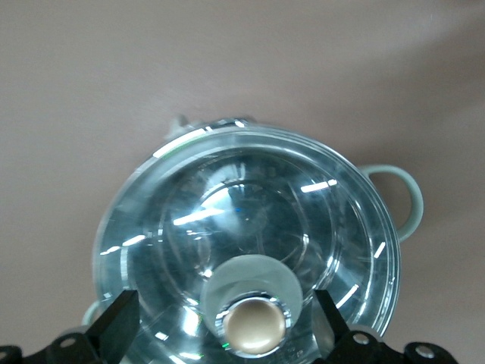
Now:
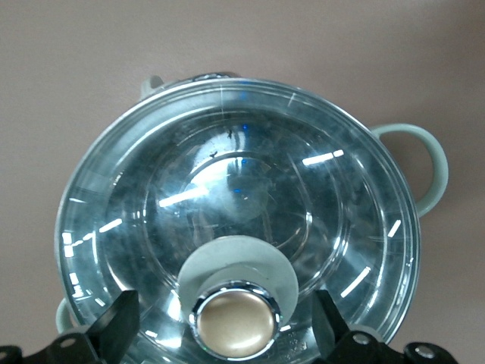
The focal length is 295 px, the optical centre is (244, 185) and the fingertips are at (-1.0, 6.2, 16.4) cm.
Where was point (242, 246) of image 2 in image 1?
[257, 262]
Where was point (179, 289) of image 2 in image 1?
[205, 298]
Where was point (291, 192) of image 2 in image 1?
[290, 216]
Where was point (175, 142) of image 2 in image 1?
[192, 171]
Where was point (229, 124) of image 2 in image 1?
[239, 157]
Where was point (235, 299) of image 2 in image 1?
[254, 306]
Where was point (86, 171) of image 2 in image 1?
[123, 197]
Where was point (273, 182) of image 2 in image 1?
[274, 206]
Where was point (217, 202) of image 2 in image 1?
[225, 223]
